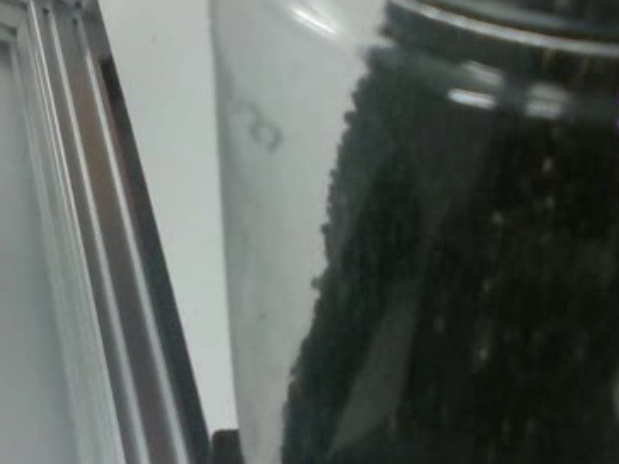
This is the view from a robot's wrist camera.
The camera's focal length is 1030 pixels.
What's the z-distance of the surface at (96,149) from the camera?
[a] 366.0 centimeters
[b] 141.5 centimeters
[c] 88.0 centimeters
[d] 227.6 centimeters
c

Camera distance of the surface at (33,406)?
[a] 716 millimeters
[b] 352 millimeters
a

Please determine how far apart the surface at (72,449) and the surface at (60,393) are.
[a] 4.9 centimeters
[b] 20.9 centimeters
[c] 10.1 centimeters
a

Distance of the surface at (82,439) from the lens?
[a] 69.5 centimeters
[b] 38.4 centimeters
a

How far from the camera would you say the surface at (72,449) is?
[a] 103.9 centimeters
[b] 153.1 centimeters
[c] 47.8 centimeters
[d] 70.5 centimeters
d

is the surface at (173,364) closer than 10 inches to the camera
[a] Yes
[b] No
b

